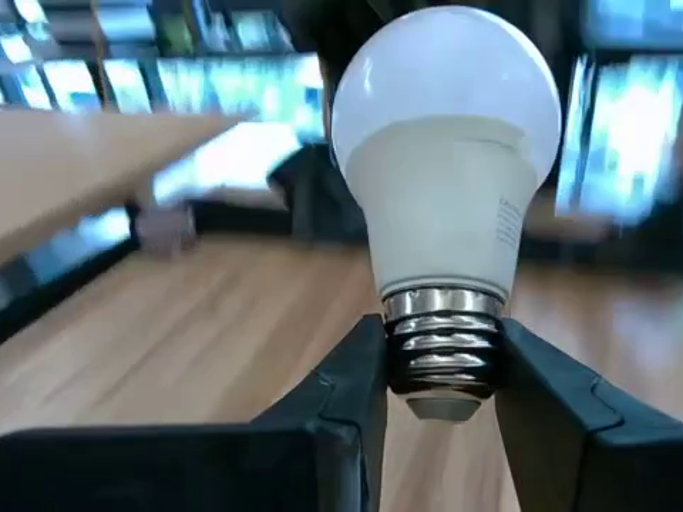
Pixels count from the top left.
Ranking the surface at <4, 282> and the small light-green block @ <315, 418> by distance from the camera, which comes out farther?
There isn't a small light-green block in this view.
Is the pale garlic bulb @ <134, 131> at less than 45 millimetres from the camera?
No pale garlic bulb in view, so I can't say.
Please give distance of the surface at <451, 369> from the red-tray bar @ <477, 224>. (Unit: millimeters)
No red-tray bar in view, so I can't say.
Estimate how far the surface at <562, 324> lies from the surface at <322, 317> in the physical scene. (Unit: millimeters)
222 millimetres.
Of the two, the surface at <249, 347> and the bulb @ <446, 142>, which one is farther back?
The surface at <249, 347>.
